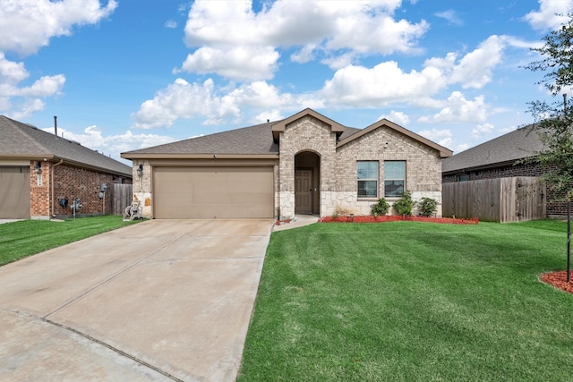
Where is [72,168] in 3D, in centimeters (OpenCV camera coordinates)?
(-1074, -113, 1677)

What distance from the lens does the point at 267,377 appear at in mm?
2900

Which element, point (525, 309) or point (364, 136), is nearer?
point (525, 309)

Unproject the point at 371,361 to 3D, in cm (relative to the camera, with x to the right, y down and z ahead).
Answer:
(79, 160, 311)

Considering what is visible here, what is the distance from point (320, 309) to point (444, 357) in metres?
1.55

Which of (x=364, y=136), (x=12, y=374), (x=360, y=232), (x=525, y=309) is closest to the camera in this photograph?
(x=12, y=374)

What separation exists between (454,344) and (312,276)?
2.65 m

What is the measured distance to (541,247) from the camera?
7.52m

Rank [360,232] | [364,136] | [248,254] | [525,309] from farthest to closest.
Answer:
1. [364,136]
2. [360,232]
3. [248,254]
4. [525,309]

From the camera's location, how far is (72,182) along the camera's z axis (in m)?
16.6

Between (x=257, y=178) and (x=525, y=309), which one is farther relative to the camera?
(x=257, y=178)

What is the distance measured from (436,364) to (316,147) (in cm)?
1154

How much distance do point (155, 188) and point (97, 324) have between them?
38.3ft

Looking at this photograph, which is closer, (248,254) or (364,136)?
(248,254)

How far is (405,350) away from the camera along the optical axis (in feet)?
10.9

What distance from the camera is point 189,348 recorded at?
3492 mm

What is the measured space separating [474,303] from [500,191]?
38.3ft

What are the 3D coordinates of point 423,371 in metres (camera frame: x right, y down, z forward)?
(1.22, 1.60, 2.96)

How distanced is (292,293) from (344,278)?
111 centimetres

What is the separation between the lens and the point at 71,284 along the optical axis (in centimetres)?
575

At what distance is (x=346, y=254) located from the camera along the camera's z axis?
287 inches

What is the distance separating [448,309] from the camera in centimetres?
427

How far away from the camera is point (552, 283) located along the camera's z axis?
511 cm
